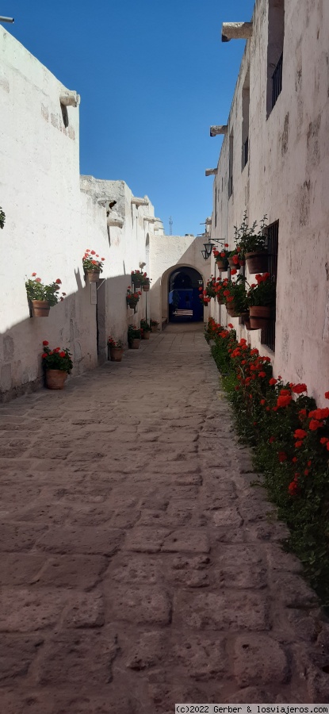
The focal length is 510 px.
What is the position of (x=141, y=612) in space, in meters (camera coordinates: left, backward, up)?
(0.11, -2.41, -1.21)

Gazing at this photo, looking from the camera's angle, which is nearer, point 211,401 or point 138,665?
point 138,665

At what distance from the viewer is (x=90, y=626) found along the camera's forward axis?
2301 mm

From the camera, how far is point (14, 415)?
6.29 m

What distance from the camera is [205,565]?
2.83m

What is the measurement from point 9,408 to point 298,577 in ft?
15.8

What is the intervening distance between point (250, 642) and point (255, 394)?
314cm

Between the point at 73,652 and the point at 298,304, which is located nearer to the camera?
the point at 73,652

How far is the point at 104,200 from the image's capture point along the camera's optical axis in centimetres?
1291

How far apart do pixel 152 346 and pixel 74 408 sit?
31.6ft

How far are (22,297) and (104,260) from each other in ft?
13.3

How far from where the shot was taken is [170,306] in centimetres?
3247

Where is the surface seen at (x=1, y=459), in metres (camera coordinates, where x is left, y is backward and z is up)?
(1.48, -4.61, -0.93)

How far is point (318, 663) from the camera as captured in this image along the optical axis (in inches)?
81.3

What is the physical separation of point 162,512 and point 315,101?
3067mm

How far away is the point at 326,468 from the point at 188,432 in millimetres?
2741

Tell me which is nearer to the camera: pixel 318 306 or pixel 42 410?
pixel 318 306

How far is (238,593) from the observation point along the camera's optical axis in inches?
101

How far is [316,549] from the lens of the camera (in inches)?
108

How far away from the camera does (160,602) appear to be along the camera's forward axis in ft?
8.18

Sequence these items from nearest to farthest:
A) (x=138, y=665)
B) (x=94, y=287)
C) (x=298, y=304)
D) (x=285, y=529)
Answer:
(x=138, y=665) < (x=285, y=529) < (x=298, y=304) < (x=94, y=287)

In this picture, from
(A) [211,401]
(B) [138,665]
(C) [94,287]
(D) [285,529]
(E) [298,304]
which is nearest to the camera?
(B) [138,665]

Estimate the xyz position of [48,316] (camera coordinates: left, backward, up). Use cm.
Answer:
(191, -843, 68)
